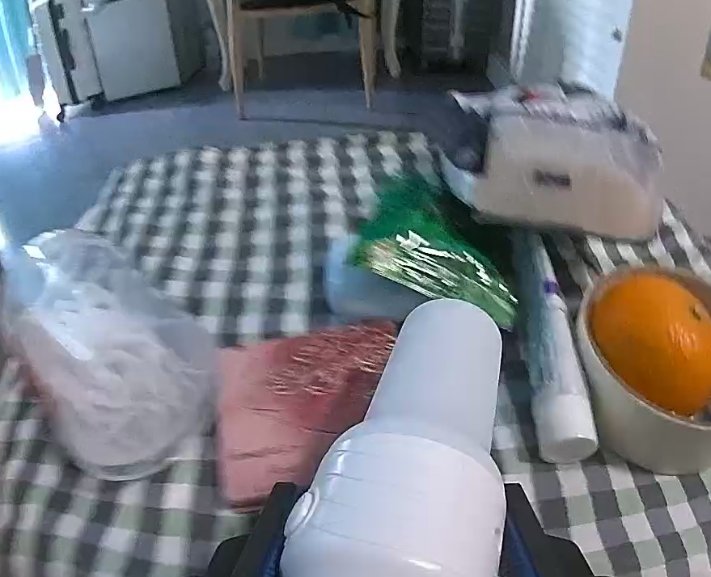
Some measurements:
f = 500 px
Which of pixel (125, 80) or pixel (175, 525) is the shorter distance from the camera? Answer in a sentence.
Pretty sure it's pixel (175, 525).
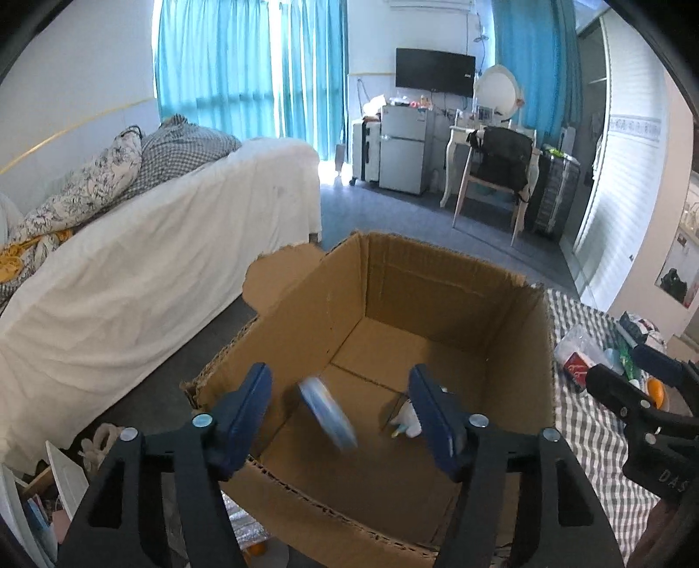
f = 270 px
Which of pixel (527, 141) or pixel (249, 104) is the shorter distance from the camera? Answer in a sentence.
Pretty sure it's pixel (527, 141).
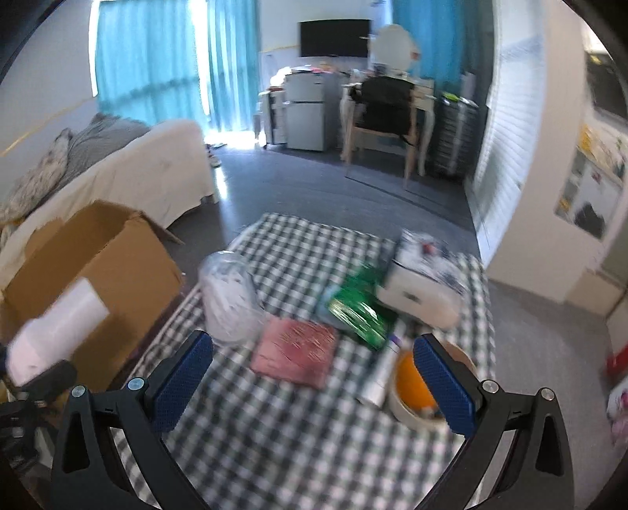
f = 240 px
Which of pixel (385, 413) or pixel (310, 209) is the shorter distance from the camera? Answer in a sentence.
Pretty sure it's pixel (385, 413).
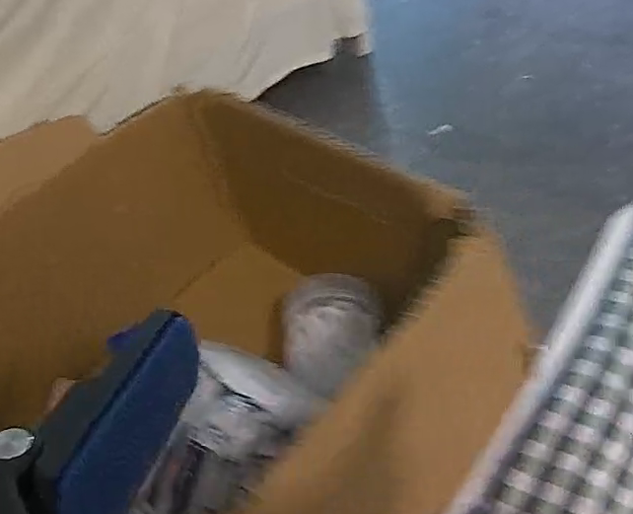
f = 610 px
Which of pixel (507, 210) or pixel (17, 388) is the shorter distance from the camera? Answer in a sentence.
Pretty sure it's pixel (17, 388).
